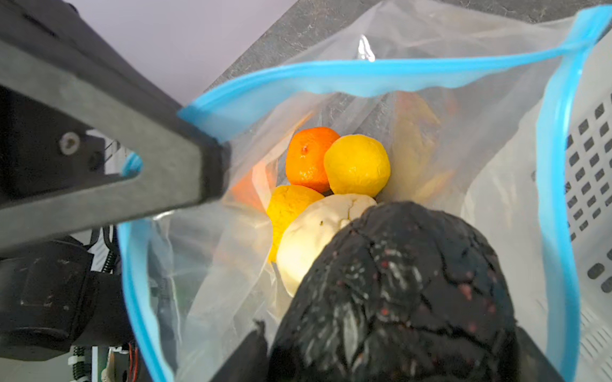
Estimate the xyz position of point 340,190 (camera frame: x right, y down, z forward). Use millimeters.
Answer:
(29, -2, 293)

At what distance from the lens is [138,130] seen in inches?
3.64

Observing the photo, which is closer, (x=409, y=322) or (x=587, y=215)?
(x=409, y=322)

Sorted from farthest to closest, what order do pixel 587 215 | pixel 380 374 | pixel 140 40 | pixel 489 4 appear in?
pixel 140 40
pixel 489 4
pixel 587 215
pixel 380 374

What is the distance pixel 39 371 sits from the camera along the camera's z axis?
1.749 ft

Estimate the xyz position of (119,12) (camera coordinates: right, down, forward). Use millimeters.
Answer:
(-248, -233, 534)

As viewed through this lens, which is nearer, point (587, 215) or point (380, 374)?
point (380, 374)

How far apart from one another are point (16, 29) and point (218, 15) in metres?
0.518

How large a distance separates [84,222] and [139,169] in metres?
0.018

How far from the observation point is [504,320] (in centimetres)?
8.1

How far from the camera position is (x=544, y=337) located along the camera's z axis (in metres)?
0.143

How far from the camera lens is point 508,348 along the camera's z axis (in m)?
0.083

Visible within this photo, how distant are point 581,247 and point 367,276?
0.652ft

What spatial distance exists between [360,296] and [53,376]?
0.548m

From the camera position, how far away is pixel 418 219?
91mm

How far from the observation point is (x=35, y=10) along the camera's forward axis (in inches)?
4.27

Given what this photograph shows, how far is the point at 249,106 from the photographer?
0.097 m

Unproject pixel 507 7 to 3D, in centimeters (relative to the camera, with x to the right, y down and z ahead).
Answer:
(18.9, -16.1, 29.3)

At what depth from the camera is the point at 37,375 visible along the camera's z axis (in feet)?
1.754

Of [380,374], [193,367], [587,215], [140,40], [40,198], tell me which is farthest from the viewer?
[140,40]

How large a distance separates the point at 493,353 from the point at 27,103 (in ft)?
0.452

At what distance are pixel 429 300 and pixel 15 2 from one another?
0.126 meters

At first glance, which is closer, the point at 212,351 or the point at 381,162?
the point at 212,351
